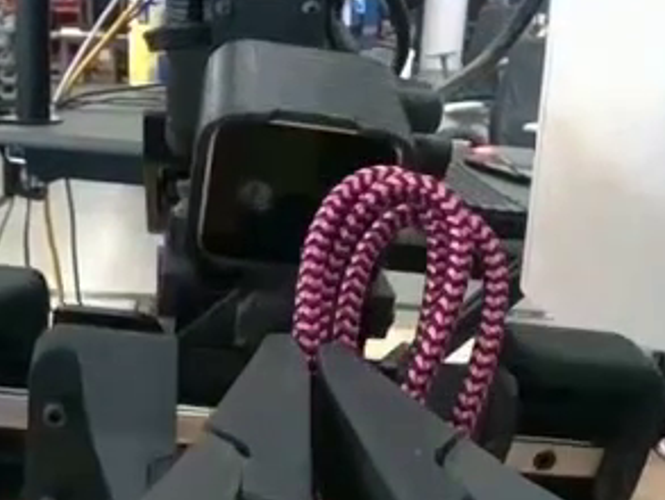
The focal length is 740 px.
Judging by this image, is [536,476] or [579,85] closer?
[536,476]

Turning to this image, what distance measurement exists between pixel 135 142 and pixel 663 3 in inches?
28.30

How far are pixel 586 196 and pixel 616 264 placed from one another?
0.037 meters

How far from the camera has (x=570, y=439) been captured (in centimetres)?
18.0

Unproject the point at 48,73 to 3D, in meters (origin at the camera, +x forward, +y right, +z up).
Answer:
(0.947, -0.381, 0.236)

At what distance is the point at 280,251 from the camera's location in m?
0.177

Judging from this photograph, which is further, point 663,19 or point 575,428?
point 663,19

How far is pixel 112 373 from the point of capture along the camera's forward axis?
14.4 centimetres

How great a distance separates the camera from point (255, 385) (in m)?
0.088

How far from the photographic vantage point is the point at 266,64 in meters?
0.168

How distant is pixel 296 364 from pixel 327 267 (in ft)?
0.060

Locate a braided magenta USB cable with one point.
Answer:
(352,253)

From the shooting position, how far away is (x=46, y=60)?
3.086ft

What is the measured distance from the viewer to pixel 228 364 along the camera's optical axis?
0.583 feet

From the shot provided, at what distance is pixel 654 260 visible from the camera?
379mm

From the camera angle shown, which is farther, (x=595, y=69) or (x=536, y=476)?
(x=595, y=69)

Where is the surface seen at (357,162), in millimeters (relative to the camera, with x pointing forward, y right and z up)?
(164, 5, 19)

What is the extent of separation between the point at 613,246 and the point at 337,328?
31.2cm
